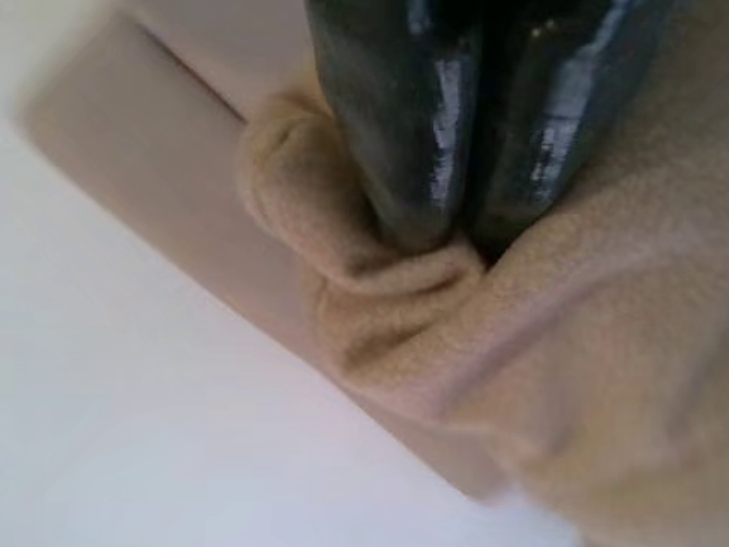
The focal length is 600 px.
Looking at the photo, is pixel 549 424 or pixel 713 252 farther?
pixel 549 424

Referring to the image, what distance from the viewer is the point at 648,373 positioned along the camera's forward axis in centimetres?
10.0

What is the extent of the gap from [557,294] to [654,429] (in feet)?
0.14

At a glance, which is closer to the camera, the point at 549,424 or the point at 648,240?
the point at 648,240

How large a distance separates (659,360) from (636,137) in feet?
0.12

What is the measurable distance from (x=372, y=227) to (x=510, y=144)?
1.35 inches

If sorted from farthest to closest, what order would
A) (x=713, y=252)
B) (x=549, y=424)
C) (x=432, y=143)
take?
(x=549, y=424)
(x=713, y=252)
(x=432, y=143)

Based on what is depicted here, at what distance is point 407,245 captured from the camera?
0.287ft

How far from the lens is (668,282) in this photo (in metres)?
0.09

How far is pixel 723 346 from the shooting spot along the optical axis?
9.6 centimetres

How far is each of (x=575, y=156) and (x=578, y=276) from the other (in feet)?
0.08

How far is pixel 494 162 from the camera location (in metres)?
0.07

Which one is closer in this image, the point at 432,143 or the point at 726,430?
the point at 432,143

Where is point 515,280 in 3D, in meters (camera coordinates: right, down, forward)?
(0.022, 0.001, 0.086)

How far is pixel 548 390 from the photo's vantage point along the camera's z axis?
0.11m

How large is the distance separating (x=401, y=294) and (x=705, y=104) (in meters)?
0.05

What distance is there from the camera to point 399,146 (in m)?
0.07

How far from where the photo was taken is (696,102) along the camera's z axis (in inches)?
3.27

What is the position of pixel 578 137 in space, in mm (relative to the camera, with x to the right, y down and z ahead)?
(23, -15, 63)

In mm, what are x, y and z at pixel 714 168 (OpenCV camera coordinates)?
(50, -15, 84)

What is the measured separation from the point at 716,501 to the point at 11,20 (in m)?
1.06

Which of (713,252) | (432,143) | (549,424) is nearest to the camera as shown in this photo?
(432,143)

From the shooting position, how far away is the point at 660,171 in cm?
8.2
